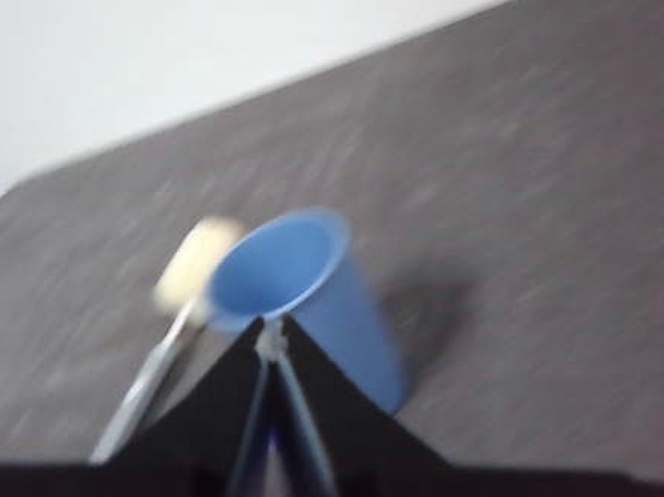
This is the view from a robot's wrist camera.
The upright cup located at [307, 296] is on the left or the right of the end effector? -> Right, judging by the image.
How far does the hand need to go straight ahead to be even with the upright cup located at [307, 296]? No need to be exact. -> 0.16 meters in the pointing direction.
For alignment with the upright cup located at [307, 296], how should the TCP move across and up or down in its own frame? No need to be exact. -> The gripper should go 0.02 meters right and 0.08 meters down.
